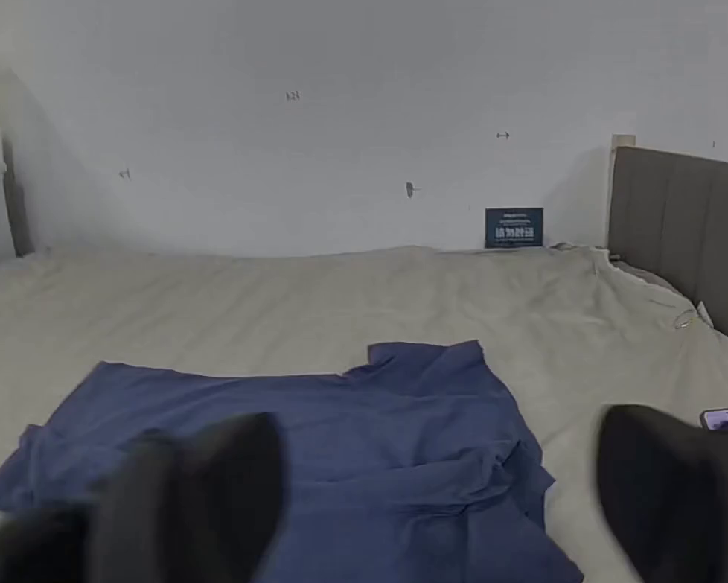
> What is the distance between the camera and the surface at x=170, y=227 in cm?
134.3 cm
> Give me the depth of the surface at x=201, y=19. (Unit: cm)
107.6 cm
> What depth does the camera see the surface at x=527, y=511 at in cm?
36.7 cm
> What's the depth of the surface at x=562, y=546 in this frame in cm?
32.6 cm
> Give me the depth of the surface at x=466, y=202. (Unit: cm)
117.4 cm
